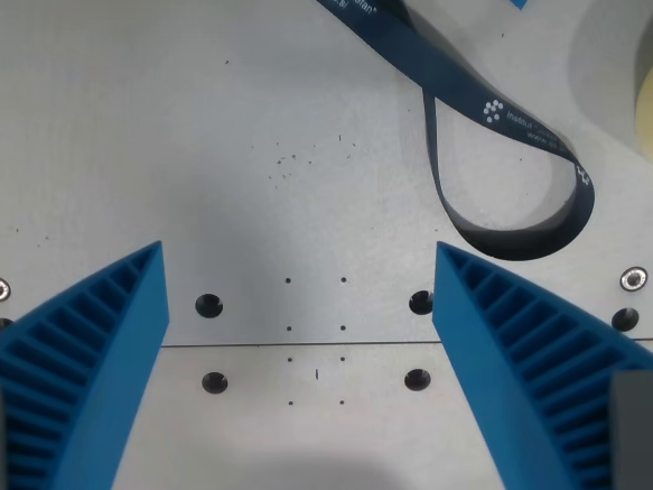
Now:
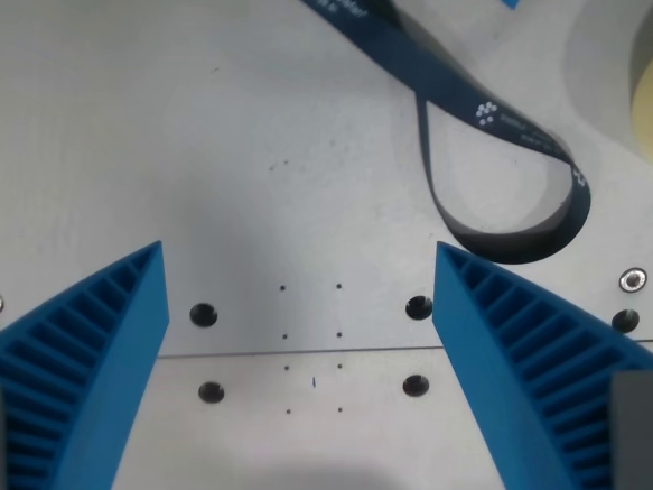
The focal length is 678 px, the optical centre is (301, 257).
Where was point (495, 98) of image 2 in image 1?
[502, 96]
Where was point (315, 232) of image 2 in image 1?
[320, 226]
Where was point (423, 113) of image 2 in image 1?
[431, 110]
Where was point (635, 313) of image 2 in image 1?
[635, 312]
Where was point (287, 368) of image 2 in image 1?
[290, 360]
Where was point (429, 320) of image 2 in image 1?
[430, 317]
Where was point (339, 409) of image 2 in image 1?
[341, 402]
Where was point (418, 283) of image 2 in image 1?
[422, 278]
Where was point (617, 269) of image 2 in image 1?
[618, 268]
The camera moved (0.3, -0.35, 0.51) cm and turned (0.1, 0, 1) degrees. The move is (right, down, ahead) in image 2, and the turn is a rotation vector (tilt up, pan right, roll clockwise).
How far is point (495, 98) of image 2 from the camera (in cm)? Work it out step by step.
In image 1: (502, 96)
Lens distortion: small
With the camera's turn undone = (502, 96) rotated by (-0.1, 0, -1) degrees = (499, 94)
Parallax in x = 499 − 495 = 4 px, too small to triangulate
Depth by eye ≈ 38.6 cm
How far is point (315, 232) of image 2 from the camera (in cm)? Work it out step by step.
In image 1: (320, 226)
Lens distortion: small
With the camera's turn undone = (320, 226) rotated by (-0.1, 0, -1) degrees = (319, 227)
Parallax in y = 227 − 232 = -5 px, too small to triangulate
Depth by eye ≈ 41.9 cm
